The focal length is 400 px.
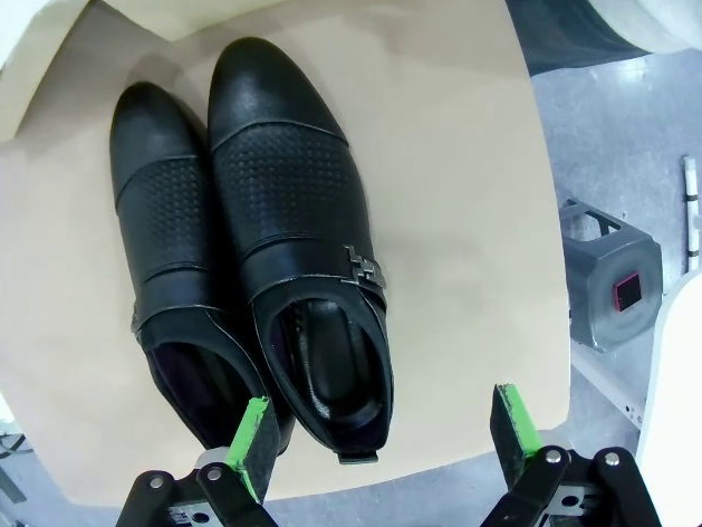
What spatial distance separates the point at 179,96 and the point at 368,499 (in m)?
1.61

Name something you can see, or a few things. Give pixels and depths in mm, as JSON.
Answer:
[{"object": "silver buckle", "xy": [365, 268], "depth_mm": 221}, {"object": "brown table", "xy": [463, 195], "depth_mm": 285}, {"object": "box", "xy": [34, 61], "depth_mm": 169}, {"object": "shoes", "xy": [257, 251], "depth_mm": 204}]

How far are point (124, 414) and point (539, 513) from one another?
0.38m

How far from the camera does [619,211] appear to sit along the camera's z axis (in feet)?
3.77

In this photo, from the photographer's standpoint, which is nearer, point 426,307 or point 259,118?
point 259,118

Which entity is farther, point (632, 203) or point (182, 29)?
point (632, 203)

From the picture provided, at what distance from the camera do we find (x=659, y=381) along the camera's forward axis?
315 millimetres

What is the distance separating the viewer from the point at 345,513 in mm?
1456

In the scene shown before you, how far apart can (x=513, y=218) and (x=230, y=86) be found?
22.1 cm

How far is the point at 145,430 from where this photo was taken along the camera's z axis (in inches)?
13.00

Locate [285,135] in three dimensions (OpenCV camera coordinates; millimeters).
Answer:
(-39, -75, 227)

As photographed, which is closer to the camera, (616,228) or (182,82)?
(182,82)

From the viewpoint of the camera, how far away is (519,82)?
264mm

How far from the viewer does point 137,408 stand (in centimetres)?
32.5

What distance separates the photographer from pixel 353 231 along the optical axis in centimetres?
23.4

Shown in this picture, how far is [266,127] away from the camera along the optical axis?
22.5 cm

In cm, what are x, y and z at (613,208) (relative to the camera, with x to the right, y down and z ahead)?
(87.6, -19.0, 114.5)

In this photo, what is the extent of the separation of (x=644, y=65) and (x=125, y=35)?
152.3 cm
